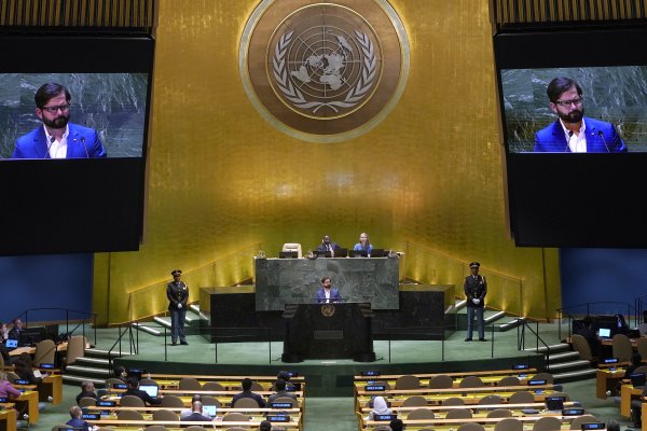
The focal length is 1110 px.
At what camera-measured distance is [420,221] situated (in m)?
26.6

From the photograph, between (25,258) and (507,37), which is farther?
(25,258)

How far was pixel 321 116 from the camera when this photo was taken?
2672 cm

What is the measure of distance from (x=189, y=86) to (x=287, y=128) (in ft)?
8.41

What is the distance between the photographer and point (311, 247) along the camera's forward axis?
1054 inches

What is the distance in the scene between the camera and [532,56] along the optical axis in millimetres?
19250

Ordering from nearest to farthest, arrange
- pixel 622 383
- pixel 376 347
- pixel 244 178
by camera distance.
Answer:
1. pixel 622 383
2. pixel 376 347
3. pixel 244 178

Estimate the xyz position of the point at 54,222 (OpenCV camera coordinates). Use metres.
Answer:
(-4.72, 0.12, 19.56)

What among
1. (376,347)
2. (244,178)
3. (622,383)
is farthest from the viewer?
(244,178)

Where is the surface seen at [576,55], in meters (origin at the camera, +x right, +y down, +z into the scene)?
(4.34, -2.75, 19.11)

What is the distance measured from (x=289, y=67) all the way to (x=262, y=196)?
124 inches

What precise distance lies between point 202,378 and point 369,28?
10.6 metres

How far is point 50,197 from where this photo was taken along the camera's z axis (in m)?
19.5

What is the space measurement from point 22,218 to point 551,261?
491 inches

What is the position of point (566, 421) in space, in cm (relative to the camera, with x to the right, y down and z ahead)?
(318, 270, 1457)

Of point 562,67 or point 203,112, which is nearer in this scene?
point 562,67

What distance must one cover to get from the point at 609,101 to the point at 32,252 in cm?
1034

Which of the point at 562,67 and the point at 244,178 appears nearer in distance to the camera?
the point at 562,67

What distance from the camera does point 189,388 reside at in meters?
18.1

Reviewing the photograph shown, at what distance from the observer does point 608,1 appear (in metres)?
19.2

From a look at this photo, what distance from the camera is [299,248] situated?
24.2 metres

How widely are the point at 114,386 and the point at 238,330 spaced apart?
5507 mm

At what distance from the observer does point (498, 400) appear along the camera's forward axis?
1622 cm
